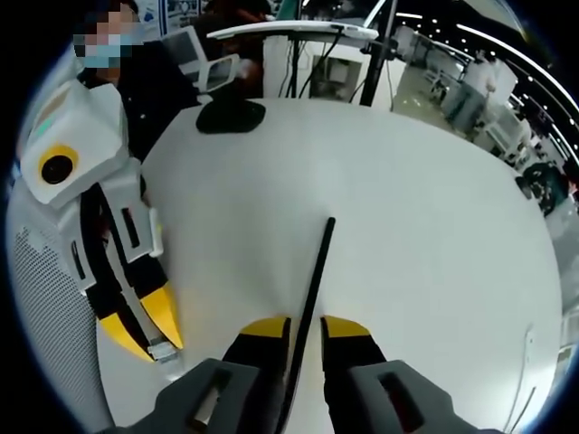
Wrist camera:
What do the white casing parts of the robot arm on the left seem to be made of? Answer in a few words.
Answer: Hard plastic, by the look of it
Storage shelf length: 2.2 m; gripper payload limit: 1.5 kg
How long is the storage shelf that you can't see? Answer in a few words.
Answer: 2.2 m
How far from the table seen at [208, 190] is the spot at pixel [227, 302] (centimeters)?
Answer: Just about 10.9 cm.
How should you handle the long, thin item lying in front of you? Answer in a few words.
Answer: Grip it gently, avoid bending it
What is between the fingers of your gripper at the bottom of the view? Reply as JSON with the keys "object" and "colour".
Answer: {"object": "thin stick", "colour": "black"}
